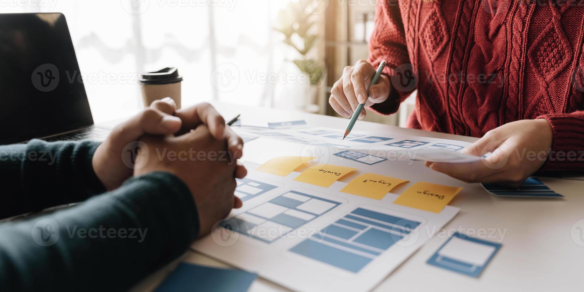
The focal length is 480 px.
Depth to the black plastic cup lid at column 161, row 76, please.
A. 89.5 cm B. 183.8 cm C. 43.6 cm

A

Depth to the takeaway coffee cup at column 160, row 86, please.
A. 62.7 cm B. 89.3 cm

B

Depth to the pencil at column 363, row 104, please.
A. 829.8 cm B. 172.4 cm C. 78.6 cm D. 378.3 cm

C

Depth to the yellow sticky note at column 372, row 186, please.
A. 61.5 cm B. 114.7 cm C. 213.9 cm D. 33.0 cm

A

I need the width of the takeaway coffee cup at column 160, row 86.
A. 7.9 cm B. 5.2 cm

A

